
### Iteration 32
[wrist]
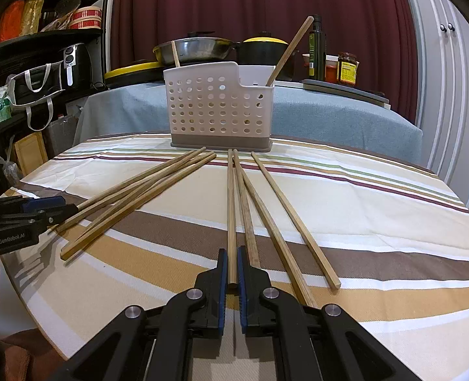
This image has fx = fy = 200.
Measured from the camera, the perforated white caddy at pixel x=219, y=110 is 302 millimeters away.
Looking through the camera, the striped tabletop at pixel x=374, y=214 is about 172 millimeters away.
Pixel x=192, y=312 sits 64 millimeters from the camera.

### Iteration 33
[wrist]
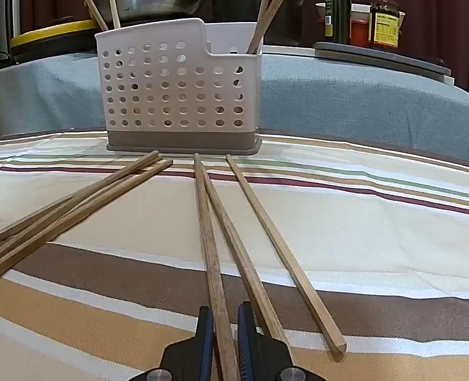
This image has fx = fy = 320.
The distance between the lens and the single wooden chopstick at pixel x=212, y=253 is 171 millimeters.

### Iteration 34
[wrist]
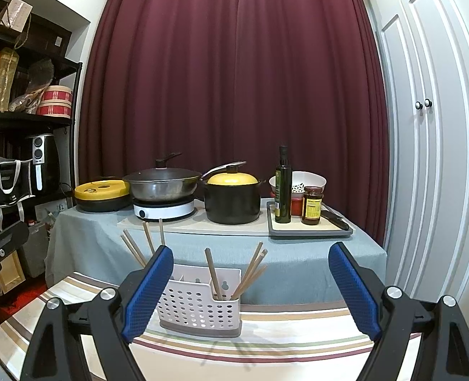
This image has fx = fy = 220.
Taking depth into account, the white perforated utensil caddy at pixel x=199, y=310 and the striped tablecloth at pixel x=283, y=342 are 189 millimeters apart.
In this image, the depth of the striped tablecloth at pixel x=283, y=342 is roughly 372 millimeters.
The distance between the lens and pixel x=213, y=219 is 816 millimeters.
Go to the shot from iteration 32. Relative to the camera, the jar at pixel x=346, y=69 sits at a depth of 483 millimeters.
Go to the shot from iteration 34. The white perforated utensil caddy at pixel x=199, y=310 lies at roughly 390 millimeters from the camera.
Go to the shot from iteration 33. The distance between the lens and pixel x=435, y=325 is 120 millimeters.
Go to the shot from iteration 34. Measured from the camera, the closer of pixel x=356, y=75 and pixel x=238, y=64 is pixel x=356, y=75.
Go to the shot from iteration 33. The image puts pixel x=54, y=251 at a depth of 175 millimeters.
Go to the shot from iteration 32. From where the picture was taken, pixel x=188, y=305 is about 64 millimeters away.
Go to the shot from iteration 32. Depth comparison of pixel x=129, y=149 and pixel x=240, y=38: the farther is pixel x=240, y=38.
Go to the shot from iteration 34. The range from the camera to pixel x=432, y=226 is 606 millimeters.
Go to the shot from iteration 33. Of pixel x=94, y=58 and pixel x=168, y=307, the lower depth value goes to pixel x=168, y=307.
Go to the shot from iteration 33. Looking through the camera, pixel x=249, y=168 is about 297 millimeters away.
